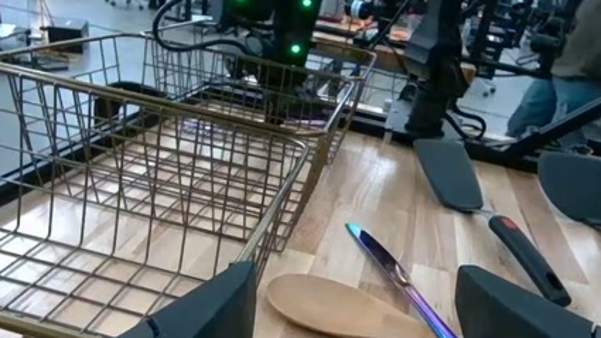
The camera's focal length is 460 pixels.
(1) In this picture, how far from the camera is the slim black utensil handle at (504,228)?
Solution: Its depth is about 47.9 cm.
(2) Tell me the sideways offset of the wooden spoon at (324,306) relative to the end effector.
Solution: My estimate is 0.7 cm left.
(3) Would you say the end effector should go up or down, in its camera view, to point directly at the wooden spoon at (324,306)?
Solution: The gripper should go down.
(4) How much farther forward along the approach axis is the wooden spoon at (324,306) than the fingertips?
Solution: 21.6 cm or so.
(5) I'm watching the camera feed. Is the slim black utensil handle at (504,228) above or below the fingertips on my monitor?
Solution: The slim black utensil handle at (504,228) appears above the fingertips in the image.
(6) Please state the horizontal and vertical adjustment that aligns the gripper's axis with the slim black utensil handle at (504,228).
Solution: It's 18.2 cm right and 12.0 cm down.
